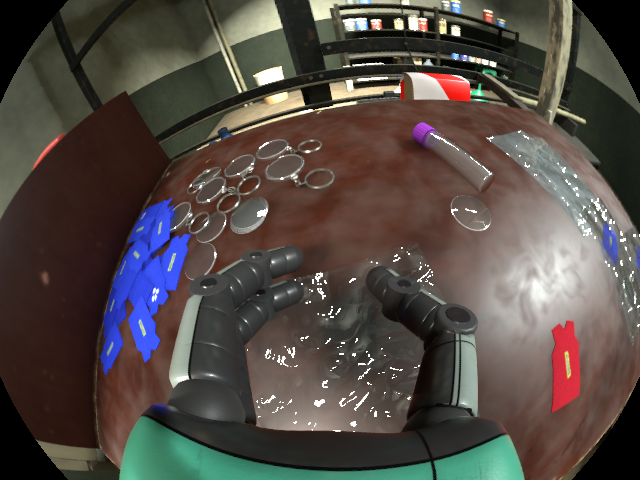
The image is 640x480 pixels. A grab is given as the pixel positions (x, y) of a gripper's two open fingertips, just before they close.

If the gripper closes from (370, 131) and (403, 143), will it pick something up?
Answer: No

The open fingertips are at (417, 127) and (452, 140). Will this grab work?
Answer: No

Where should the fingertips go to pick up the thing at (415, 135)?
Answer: [[408, 133], [444, 148]]

